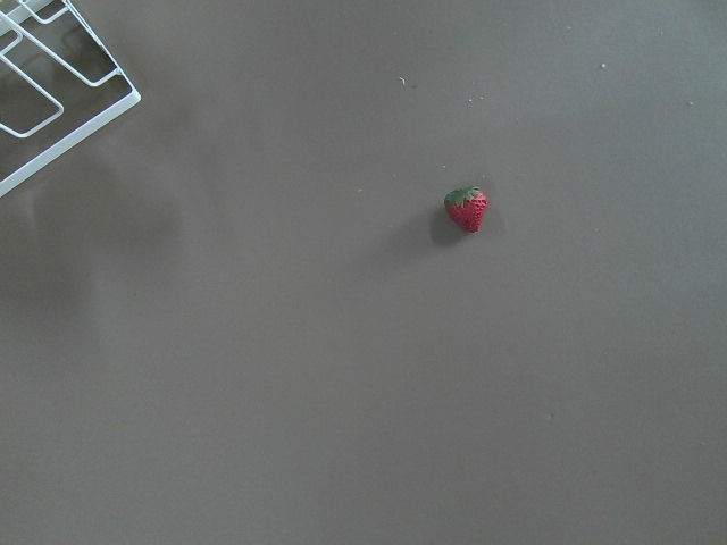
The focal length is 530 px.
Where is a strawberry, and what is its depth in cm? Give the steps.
Position in the image: (466, 204)
Endpoints: (453, 191), (481, 219)
Size in pixels = √((481 - 453)² + (219 - 191)²) = 40 px
Physical size ≈ 3.1 cm
Distance from the camera = focal length × physical size / size in pixels = 530 × 3.1 / 40 = 41.1 cm
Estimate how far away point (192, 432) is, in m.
0.407
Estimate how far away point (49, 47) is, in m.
0.457
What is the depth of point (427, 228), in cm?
43.5
